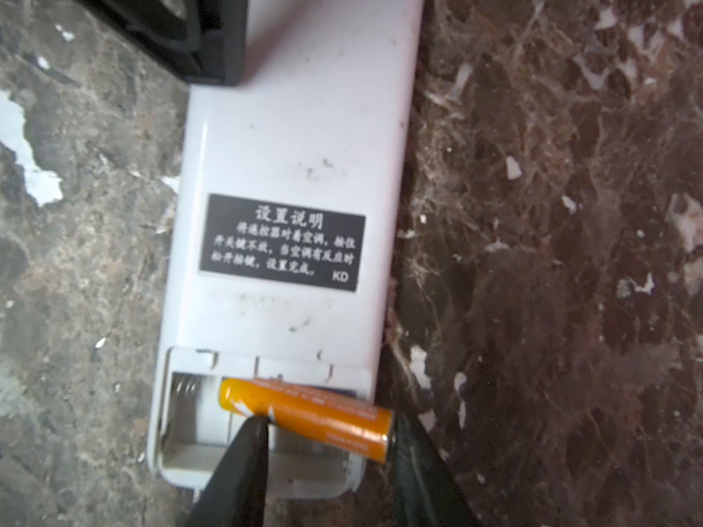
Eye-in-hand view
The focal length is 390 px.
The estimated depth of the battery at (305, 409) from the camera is 9 centimeters.
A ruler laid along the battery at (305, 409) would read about 4 centimeters.
